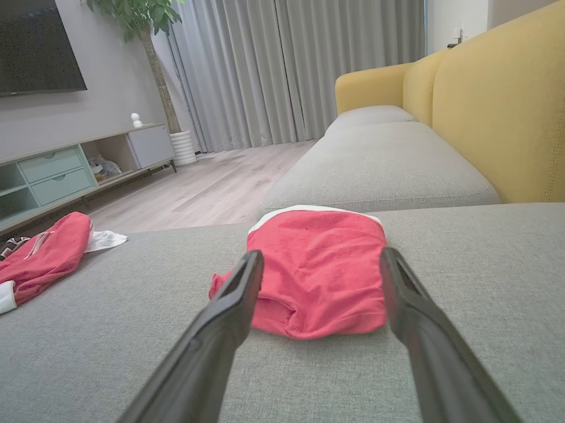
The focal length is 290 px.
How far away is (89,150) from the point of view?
2.674 m

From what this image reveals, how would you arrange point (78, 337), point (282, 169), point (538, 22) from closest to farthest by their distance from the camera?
point (78, 337)
point (538, 22)
point (282, 169)

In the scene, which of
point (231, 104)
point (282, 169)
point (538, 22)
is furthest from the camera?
point (231, 104)

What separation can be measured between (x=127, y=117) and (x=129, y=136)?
604mm

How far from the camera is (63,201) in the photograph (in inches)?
82.62

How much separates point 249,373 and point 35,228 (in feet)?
8.253

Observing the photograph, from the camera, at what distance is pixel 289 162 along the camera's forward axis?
107.96 inches

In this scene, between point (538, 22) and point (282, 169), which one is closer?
point (538, 22)

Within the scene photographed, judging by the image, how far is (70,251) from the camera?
0.456 m

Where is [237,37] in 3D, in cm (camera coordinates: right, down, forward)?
(-51.2, -202.8, 359.7)

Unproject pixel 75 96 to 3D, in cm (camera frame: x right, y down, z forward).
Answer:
(-171.4, -95.4, 265.1)

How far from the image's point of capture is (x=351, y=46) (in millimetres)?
3292

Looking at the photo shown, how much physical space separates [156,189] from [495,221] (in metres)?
2.686

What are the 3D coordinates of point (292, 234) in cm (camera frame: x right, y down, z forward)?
(1.0, 2.4, 30.6)

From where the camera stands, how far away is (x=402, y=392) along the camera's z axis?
17.1cm

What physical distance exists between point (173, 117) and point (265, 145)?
3.663ft

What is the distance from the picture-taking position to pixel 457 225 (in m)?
0.351

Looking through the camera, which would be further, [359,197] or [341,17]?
[341,17]

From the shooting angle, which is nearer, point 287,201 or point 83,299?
point 83,299

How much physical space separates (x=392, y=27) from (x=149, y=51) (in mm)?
2552

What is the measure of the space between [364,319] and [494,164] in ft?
2.225

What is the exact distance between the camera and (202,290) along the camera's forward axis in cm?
32.2

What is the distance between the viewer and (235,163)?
314.5 centimetres
